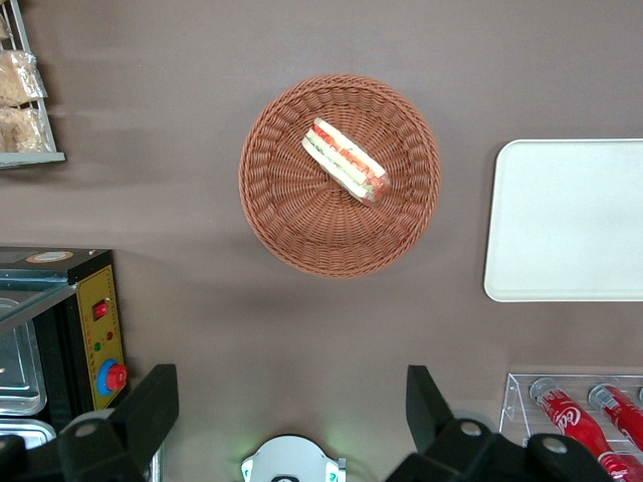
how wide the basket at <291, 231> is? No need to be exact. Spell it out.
Twenty-nine centimetres

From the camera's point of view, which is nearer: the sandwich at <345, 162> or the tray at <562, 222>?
The sandwich

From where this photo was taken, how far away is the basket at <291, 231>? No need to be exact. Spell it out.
Sixty-three centimetres

